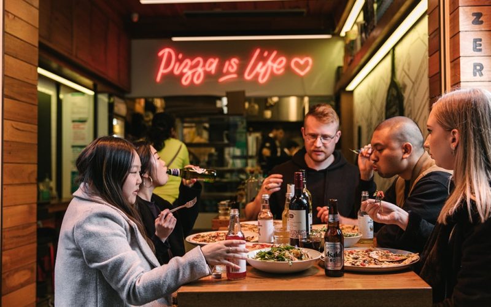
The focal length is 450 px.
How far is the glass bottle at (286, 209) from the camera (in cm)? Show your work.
Endpoints: (291, 183), (284, 230)
Physical size ≈ 22.5 cm
Size in pixels = √((291 - 284)² + (230 - 183)²) = 48 px
Distance from the camera = focal length · physical size / size in pixels = 450 · 22.5 / 48 = 210.9 cm
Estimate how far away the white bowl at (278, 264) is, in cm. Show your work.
Endpoints: (245, 259), (319, 260)
Physical size ≈ 27.0 cm
Size in pixels = √((319 - 245)² + (260 - 259)²) = 74 px
Distance from the camera = focal length · physical size / size in pixels = 450 · 27.0 / 74 = 164.2 cm
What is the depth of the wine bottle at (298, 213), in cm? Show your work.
Endpoints: (298, 171), (298, 246)
Physical size ≈ 32.8 cm
Size in pixels = 246 - 171 = 75 px
Distance from the camera = focal length · physical size / size in pixels = 450 · 32.8 / 75 = 196.8 cm
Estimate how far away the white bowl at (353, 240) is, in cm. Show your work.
Endpoints: (343, 238), (361, 237)
Physical size ≈ 8.4 cm
Size in pixels = √((361 - 343)² + (238 - 237)²) = 18 px
Distance from the camera = focal length · physical size / size in pixels = 450 · 8.4 / 18 = 210.0 cm
